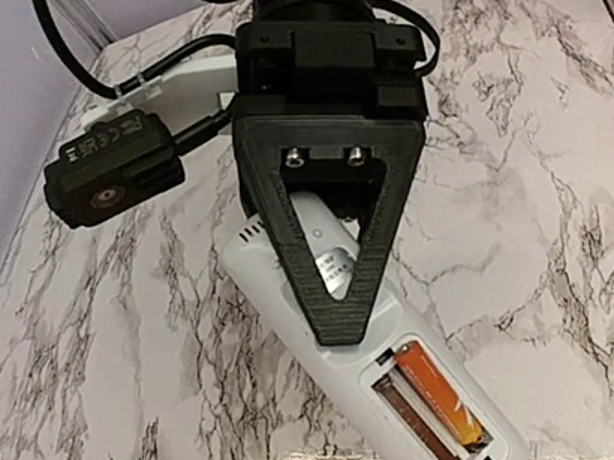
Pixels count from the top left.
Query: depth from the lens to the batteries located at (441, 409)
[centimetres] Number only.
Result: 16.3
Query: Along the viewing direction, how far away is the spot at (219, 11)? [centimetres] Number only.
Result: 64.2
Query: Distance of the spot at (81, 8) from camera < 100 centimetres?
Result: Yep.
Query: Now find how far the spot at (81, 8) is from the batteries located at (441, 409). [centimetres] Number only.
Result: 82.8
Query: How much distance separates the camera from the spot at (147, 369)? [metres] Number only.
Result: 0.388
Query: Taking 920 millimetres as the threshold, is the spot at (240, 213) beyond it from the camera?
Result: Nope.
